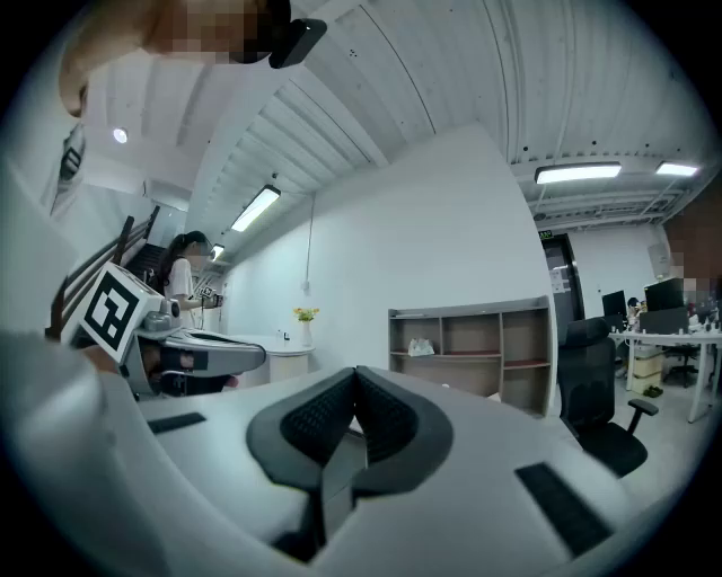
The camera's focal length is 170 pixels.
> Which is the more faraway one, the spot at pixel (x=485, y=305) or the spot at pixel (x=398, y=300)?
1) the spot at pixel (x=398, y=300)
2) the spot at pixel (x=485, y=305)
1
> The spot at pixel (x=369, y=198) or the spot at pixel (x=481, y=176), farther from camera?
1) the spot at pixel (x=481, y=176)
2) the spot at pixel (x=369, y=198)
2
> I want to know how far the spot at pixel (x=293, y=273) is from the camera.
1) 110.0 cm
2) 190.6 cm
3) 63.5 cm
2
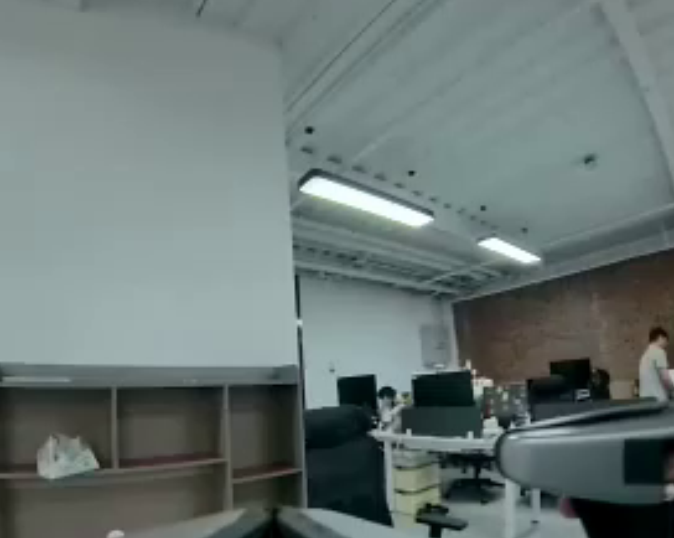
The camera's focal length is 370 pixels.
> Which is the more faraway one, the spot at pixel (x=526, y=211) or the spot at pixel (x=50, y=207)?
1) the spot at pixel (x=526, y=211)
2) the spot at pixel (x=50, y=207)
1
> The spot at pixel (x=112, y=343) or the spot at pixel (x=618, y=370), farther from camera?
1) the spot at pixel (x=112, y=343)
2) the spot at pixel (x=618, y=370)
2
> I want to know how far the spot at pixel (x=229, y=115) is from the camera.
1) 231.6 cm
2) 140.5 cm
2
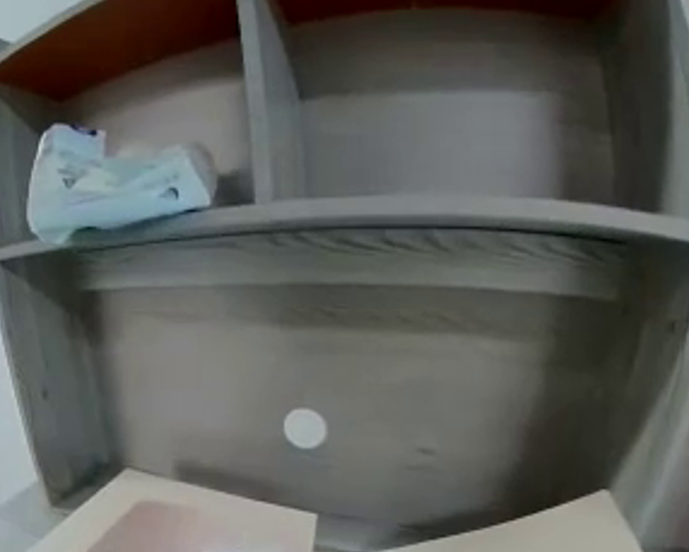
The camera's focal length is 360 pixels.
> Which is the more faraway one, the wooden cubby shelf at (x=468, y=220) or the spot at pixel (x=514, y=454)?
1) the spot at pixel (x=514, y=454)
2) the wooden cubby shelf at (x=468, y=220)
1
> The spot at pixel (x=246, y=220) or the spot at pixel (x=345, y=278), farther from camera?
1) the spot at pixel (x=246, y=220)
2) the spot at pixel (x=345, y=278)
2
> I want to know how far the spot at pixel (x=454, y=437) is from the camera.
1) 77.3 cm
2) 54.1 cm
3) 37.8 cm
3
